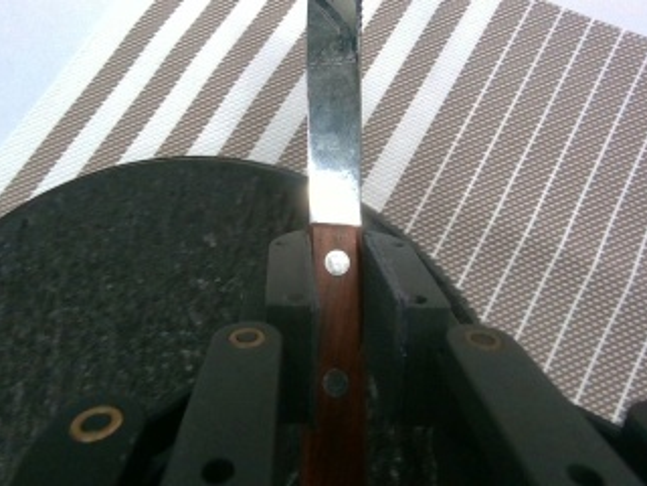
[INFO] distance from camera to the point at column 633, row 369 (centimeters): 16
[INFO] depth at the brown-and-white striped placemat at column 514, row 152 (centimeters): 18
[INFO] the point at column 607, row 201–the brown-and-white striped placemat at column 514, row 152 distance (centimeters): 4
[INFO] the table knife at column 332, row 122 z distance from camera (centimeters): 11
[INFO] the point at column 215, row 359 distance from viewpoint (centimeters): 6
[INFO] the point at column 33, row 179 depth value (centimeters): 17
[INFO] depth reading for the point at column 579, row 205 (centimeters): 17
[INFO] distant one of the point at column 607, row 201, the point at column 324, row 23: point at column 607, row 201
